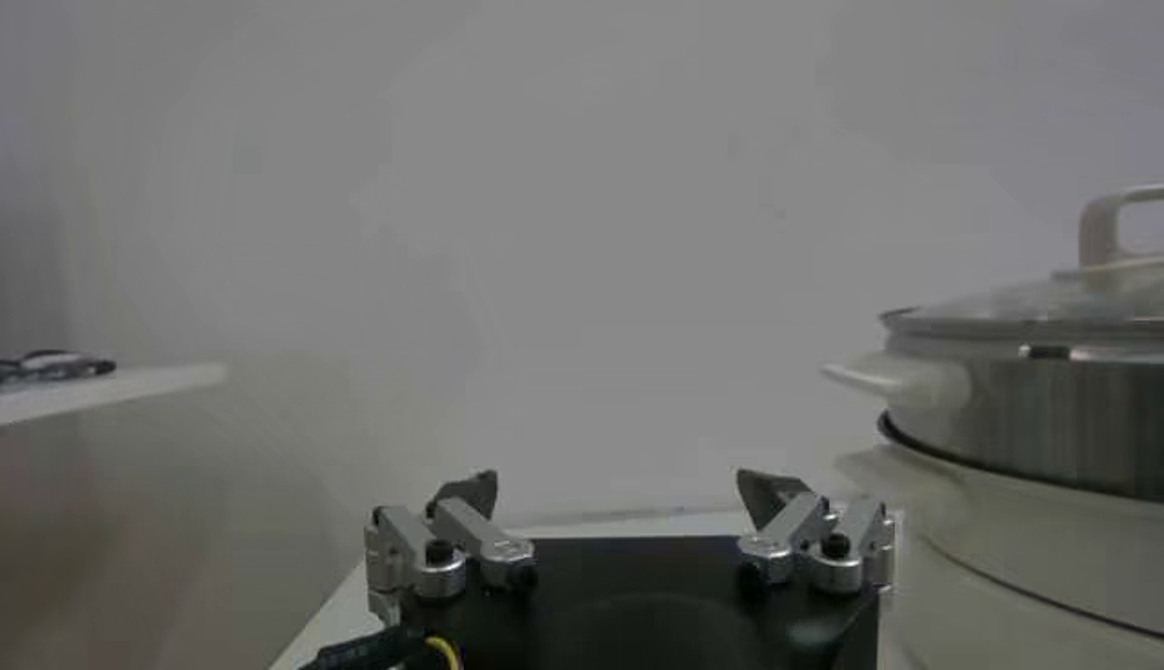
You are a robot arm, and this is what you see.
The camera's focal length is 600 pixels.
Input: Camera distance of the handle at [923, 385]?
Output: 29.6 cm.
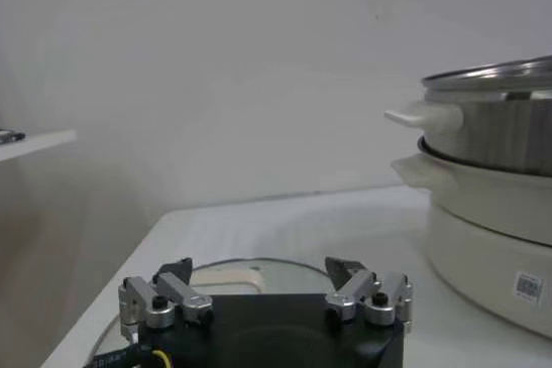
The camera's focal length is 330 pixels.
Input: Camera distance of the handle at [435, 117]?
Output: 29.0 cm.
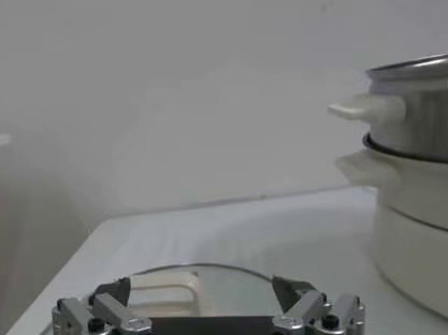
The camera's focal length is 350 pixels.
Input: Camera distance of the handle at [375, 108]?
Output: 29.3 cm.
